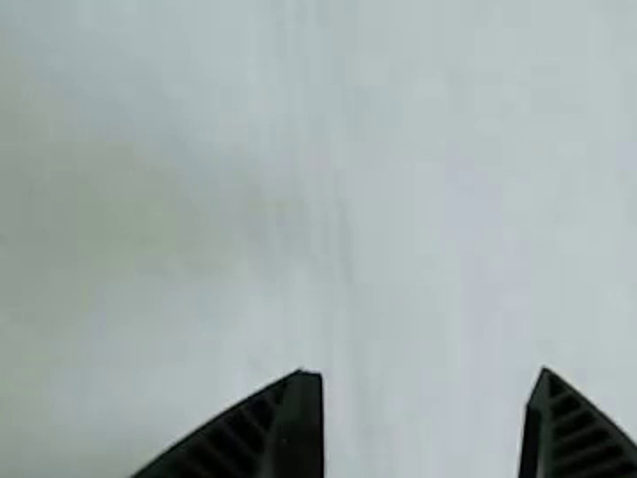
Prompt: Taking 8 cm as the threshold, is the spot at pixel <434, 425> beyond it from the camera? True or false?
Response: True

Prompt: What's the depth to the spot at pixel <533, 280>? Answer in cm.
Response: 18.5 cm

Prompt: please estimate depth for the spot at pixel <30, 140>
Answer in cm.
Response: 20.1 cm

